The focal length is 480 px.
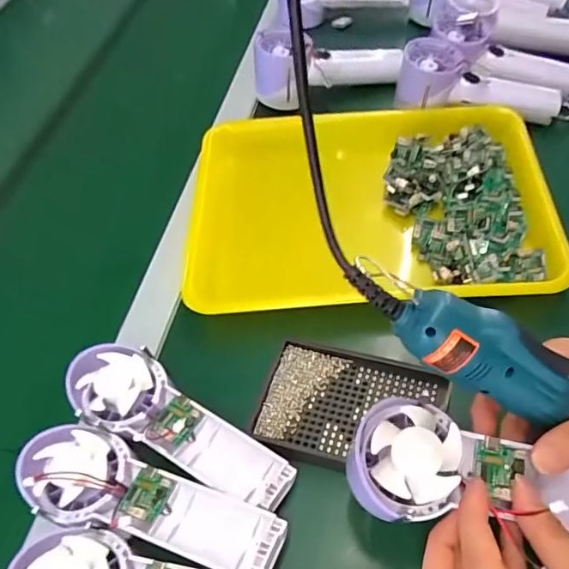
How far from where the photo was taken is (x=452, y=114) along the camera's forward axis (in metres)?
0.54

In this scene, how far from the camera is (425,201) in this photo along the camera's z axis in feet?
1.56

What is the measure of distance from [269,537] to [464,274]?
0.864 feet

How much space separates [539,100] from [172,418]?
50.2 centimetres

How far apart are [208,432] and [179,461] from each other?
0.091 ft

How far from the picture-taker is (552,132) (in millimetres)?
540

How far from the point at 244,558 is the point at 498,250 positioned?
12.92 inches

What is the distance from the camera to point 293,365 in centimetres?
37.9

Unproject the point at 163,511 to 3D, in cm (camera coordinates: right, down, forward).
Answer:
(-7.8, 15.2, 31.2)

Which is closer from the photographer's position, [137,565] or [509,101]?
[137,565]

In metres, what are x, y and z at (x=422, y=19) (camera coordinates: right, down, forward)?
(0.189, -0.336, 0.684)

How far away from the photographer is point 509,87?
21.27 inches

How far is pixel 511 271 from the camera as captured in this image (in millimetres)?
412

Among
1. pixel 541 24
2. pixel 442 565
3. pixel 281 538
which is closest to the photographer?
pixel 442 565

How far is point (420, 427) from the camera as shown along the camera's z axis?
0.768ft

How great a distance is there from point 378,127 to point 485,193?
0.14 meters

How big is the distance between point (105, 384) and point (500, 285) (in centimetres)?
31.5

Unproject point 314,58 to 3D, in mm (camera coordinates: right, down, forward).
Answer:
(40, -239, 585)

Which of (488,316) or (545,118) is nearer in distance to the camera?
(488,316)

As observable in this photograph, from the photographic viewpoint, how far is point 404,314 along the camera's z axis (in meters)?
0.24

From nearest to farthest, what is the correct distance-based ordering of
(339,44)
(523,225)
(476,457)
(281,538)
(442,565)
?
(442,565), (476,457), (281,538), (523,225), (339,44)

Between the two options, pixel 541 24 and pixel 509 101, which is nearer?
pixel 509 101

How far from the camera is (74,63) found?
4.113 ft
